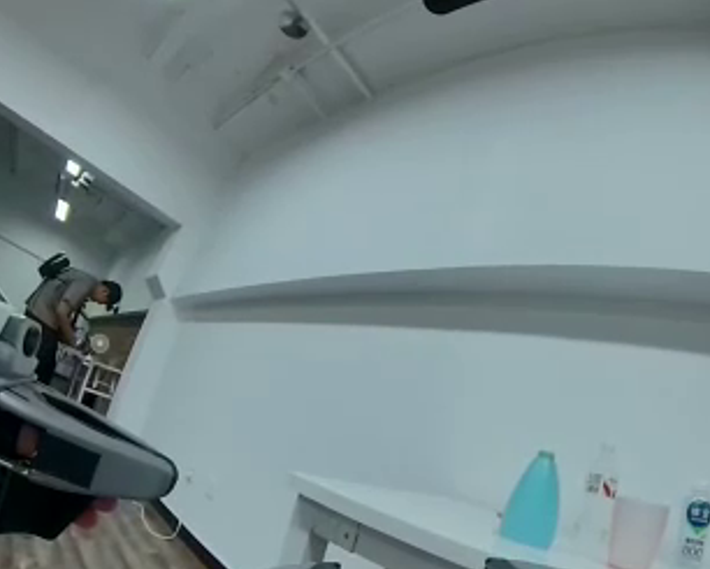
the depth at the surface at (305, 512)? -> The range from the camera to the surface at (305, 512) is 0.451 m.
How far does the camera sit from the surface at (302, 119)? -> The camera is separated from the surface at (302, 119) by 2.731 m.
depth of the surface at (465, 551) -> The range from the camera to the surface at (465, 551) is 0.278 m.
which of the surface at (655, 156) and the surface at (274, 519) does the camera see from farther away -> Of the surface at (655, 156) and the surface at (274, 519), the one farther from the camera is the surface at (274, 519).
